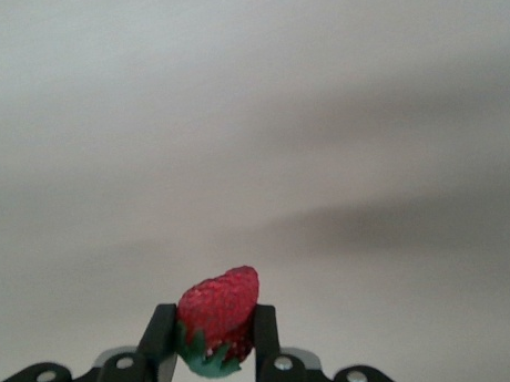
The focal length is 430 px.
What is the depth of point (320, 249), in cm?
27.7
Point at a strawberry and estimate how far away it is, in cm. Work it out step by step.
Position in the image: (214, 311)
Opposite edges: (209, 377), (220, 276)
Apparent span = √((220 - 209)² + (377 - 276)²) = 102 px
Physical span ≈ 3.3 cm
Depth = focal length × physical span / apparent span = 430 × 3.3 / 102 = 13.9 cm
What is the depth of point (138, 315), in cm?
30.9
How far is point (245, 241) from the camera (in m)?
0.28
